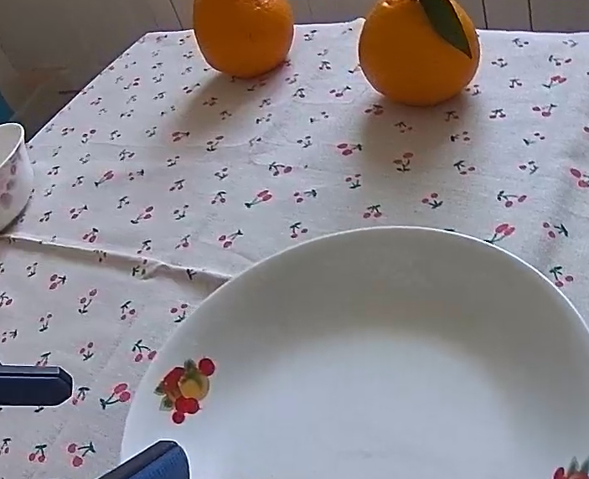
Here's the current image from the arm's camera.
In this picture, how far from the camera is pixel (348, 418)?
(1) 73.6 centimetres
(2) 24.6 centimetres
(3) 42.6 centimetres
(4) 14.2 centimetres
2
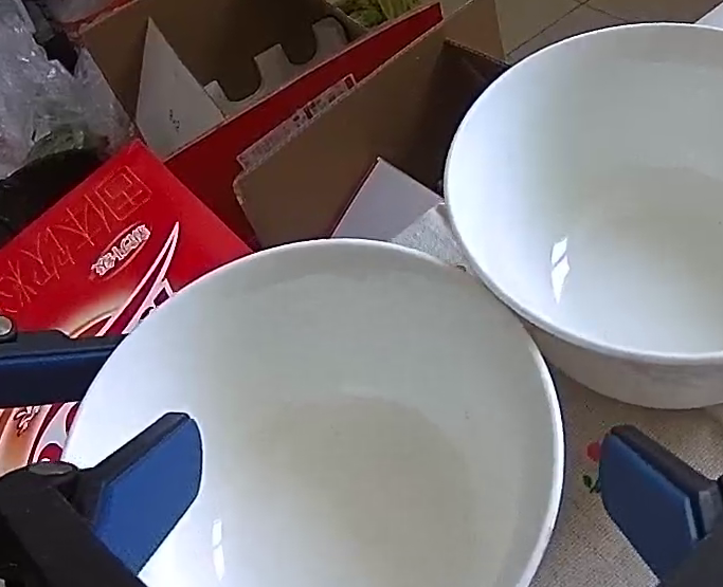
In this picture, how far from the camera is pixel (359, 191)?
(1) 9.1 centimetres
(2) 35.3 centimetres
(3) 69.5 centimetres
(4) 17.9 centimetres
3
